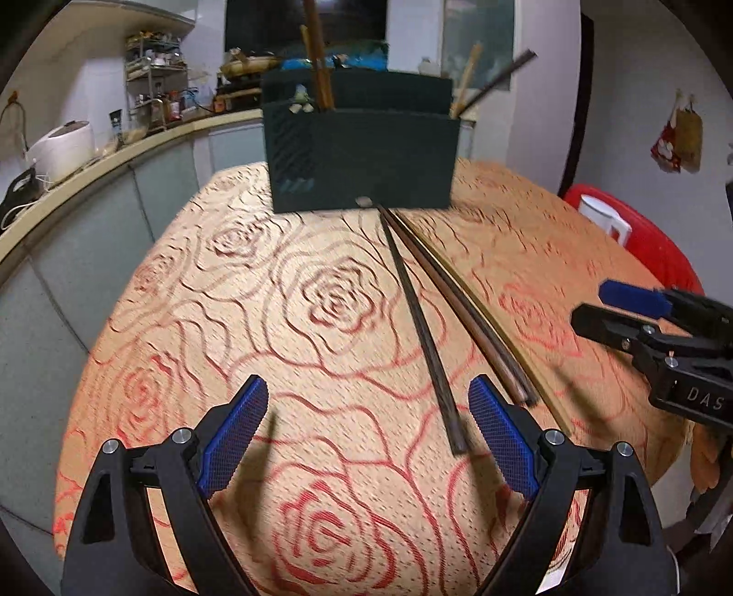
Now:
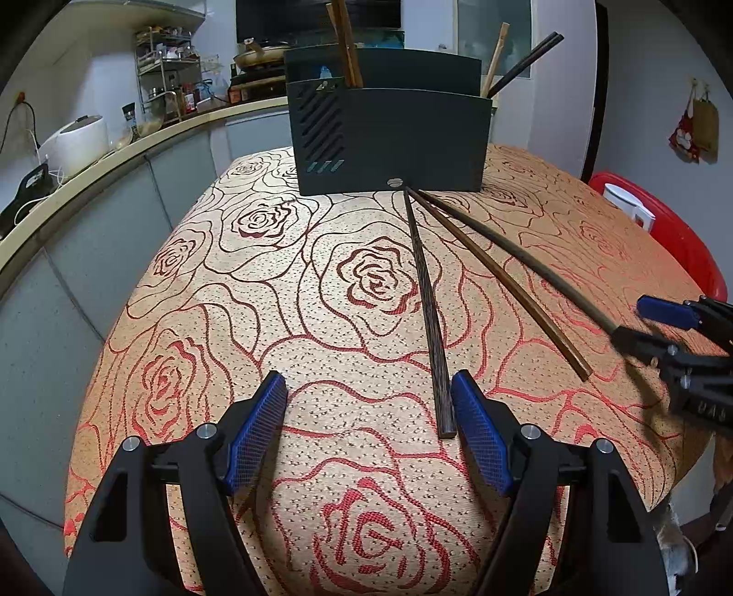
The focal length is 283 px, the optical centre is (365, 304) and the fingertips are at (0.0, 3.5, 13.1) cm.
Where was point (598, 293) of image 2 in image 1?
[559, 309]
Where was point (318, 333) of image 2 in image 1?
[281, 350]
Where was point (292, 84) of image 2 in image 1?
[267, 106]
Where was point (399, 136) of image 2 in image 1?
[368, 157]
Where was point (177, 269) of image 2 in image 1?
[157, 285]
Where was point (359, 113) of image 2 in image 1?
[331, 135]
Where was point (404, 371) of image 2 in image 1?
[356, 386]
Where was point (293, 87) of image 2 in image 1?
[268, 109]
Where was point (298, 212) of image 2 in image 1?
[270, 231]
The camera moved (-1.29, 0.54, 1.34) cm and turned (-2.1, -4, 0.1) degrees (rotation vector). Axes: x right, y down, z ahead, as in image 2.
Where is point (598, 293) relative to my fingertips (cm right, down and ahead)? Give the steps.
In image 1: (559, 309)
Lens distortion: too large to triangulate
Depth ~ 16.5 cm
Right of the camera ~ 18.2 cm
Down from the camera ~ -0.8 cm
Offset = (right, down, depth) - fingertips = (18.2, -0.8, 16.5) - (0.0, 3.5, 13.1) = (18.2, -4.3, 3.4) cm
Is that point where the fingertips would close? no
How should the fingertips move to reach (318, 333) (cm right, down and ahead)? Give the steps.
In image 1: (281, 350)
Lens distortion: too large to triangulate
Depth ~ 14.8 cm
Right of the camera = (x - centre x) * depth / focal length = (318 - 365) * 14.8 / 283 = -2.5 cm
Down from the camera = (y - centre y) * depth / focal length = (333 - 304) * 14.8 / 283 = 1.5 cm
Offset = (right, down, depth) - fingertips = (-2.5, 1.5, 14.8) - (0.0, 3.5, 13.1) = (-2.5, -2.0, 1.7) cm
Is that point where the fingertips would close? no
